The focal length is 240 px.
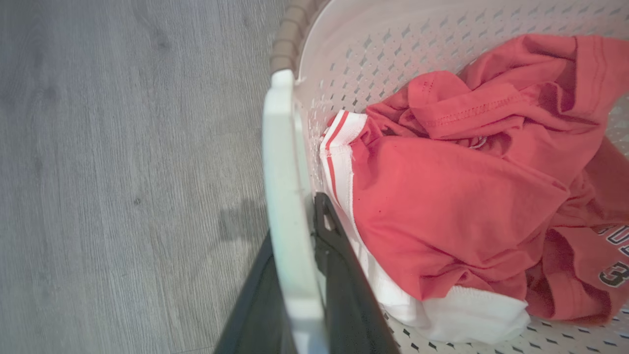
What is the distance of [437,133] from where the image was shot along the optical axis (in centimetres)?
16.6

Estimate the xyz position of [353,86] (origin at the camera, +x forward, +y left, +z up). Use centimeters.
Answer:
(16.3, -2.7, 5.6)

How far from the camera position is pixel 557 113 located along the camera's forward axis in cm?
15.7

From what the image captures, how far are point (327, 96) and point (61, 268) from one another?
480 mm

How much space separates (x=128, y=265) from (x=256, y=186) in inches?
8.86

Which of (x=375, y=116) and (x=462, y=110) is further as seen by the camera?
(x=375, y=116)

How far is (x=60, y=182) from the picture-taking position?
1.168 feet

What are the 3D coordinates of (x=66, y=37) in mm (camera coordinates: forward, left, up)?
(373, 406, 218)

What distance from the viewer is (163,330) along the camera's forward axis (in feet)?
1.149

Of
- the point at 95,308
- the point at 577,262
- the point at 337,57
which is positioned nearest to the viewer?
the point at 337,57

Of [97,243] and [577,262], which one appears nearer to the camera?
[577,262]

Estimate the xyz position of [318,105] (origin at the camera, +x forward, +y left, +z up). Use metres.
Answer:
(0.142, -0.003, 0.038)

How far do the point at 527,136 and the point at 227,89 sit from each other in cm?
36.8

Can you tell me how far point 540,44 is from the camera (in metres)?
0.158

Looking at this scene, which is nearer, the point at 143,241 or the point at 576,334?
the point at 576,334

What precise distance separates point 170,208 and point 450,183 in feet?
1.213

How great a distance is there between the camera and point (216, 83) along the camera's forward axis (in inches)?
14.87

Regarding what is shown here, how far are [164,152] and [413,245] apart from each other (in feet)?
1.202

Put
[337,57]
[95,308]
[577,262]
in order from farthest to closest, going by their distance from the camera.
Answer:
[95,308] > [577,262] > [337,57]

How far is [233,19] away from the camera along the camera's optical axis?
388 mm

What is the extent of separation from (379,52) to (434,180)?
0.293 ft

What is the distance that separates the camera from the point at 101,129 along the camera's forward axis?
0.365m

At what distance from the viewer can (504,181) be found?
0.154 metres
